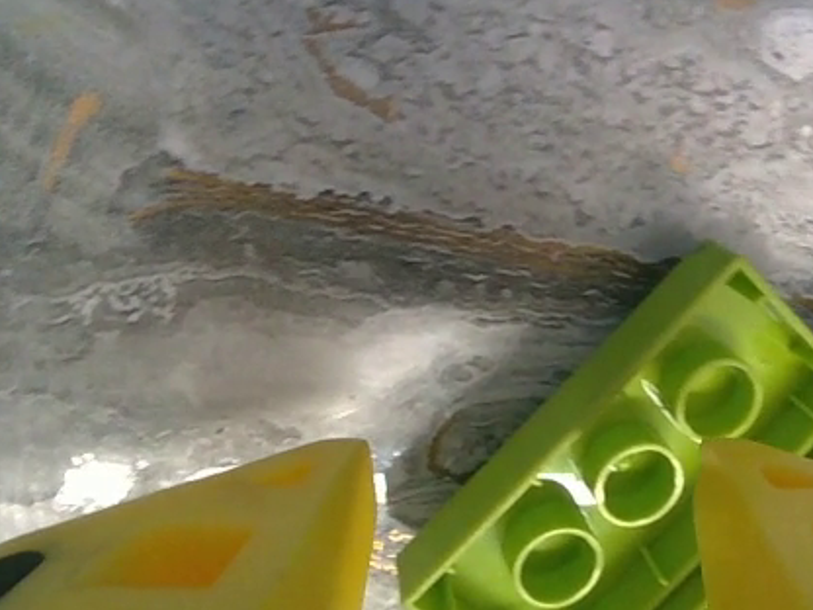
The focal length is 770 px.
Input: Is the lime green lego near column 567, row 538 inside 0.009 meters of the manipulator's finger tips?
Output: no
